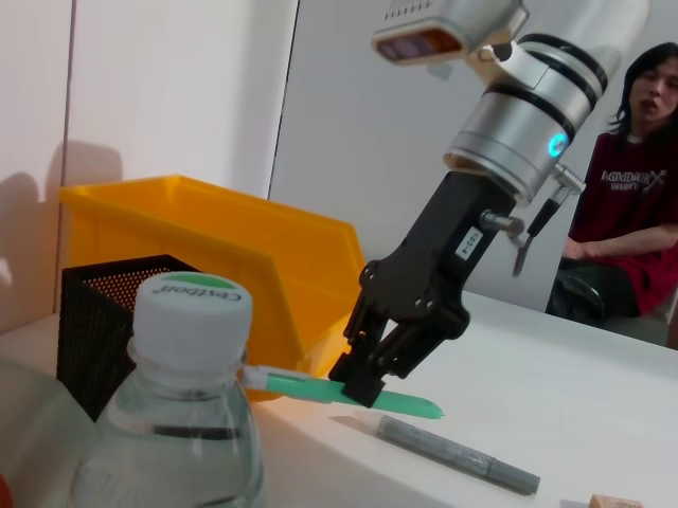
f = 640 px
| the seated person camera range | 79.2 inches |
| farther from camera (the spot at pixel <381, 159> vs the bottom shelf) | Not in view |
